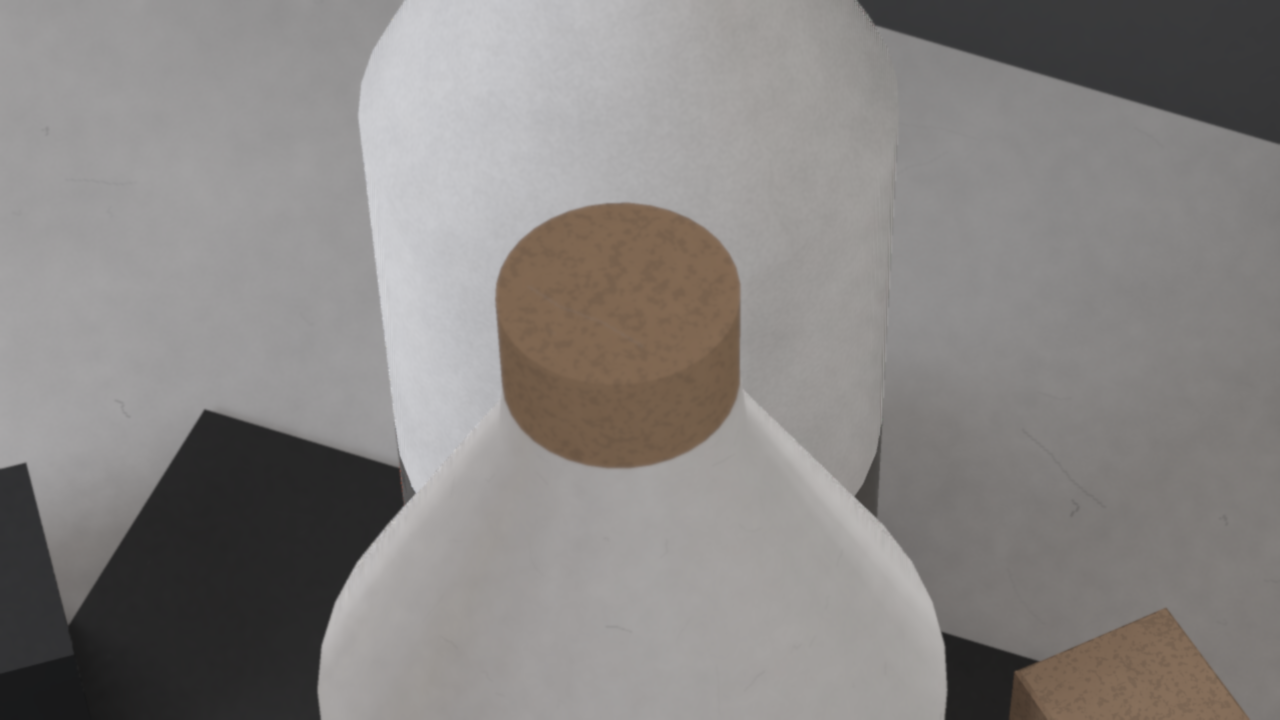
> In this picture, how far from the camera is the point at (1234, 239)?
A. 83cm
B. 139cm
A. 83cm
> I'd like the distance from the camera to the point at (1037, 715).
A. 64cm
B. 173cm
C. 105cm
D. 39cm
A. 64cm
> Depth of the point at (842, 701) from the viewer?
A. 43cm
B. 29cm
A. 43cm
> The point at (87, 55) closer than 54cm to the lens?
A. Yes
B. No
B. No
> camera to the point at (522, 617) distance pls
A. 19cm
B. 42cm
B. 42cm
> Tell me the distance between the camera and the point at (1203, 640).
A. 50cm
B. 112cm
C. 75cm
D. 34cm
C. 75cm
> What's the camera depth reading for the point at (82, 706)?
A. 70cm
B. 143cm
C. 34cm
A. 70cm
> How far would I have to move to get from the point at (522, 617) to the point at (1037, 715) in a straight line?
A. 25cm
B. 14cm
A. 25cm
